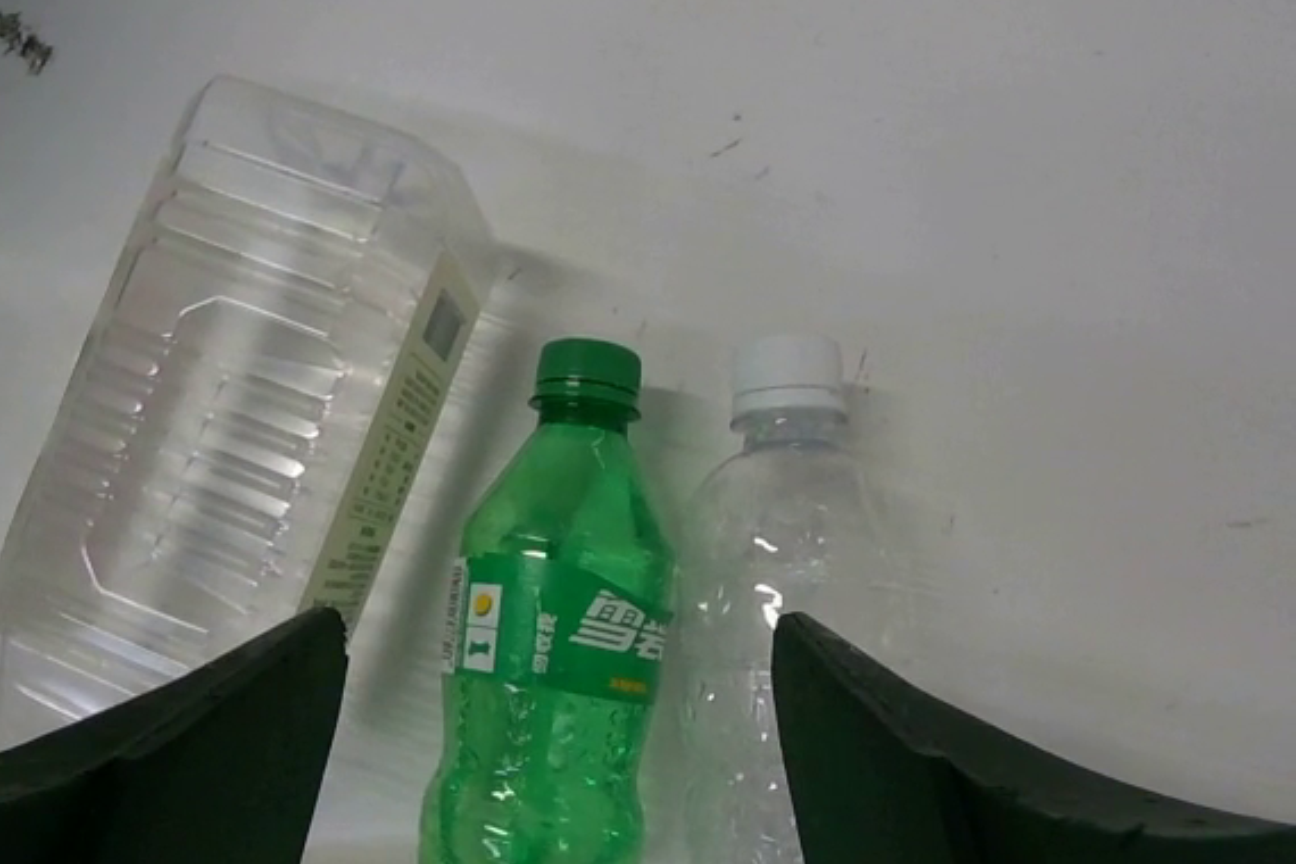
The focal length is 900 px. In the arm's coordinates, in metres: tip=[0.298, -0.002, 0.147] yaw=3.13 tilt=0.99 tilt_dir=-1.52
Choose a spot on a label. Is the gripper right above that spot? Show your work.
Label: pixel (530, 619)
Spot straight below the gripper: (595, 629)
Error right in the picture ≈ -0.016 m
Error up in the picture ≈ 0.003 m
Picture right, in the arm's axes = (cos(yaw), sin(yaw)) = (cos(3.13), sin(3.13)) = (-1.000, 0.012)
Picture up, in the arm's axes = (-sin(yaw), cos(yaw)) = (-0.012, -1.000)
Move = error right × picture right + error up × picture up = -0.016 × (-1.000, 0.012) + 0.003 × (-0.012, -1.000) = (0.016, -0.003) m
Target = tip + move = (0.298, -0.002) + (0.016, -0.003) = (0.314, -0.005) m
Length of the move = √(0.016² + (-0.003)²) = 0.016 m
Lined up (within 0.02 m)? 0.016 < 0.02, so yes
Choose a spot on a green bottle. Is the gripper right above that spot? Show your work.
Green bottle: pixel (565, 567)
Spot straight below the gripper: (595, 629)
Error right in the picture ≈ -0.008 m
Error up in the picture ≈ 0.016 m
Picture right, in the arm's axes = (cos(yaw), sin(yaw)) = (cos(3.13), sin(3.13)) = (-1.000, 0.012)
Picture up, in the arm's axes = (-sin(yaw), cos(yaw)) = (-0.012, -1.000)
Move = error right × picture right + error up × picture up = -0.008 × (-1.000, 0.012) + 0.016 × (-0.012, -1.000) = (0.008, -0.016) m
Target = tip + move = (0.298, -0.002) + (0.008, -0.016) = (0.306, -0.018) m
Length of the move = √(0.008² + (-0.016)²) = 0.018 m
Lined up (within 0.02 m)? 0.018 < 0.02, so yes
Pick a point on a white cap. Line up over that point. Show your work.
White cap: pixel (787, 369)
Spot straight below the gripper: (595, 629)
Error right in the picture ≈ 0.050 m
Error up in the picture ≈ 0.070 m
Picture right, in the arm's axes = (cos(yaw), sin(yaw)) = (cos(3.13), sin(3.13)) = (-1.000, 0.012)
Picture up, in the arm's axes = (-sin(yaw), cos(yaw)) = (-0.012, -1.000)
Move = error right × picture right + error up × picture up = 0.050 × (-1.000, 0.012) + 0.070 × (-0.012, -1.000) = (-0.051, -0.069) m
Target = tip + move = (0.298, -0.002) + (-0.051, -0.069) = (0.247, -0.071) m
Length of the move = √((-0.051)² + (-0.069)²) = 0.086 m
Lined up before moving (within 0.02 m)? 0.086 ≥ 0.02, so no
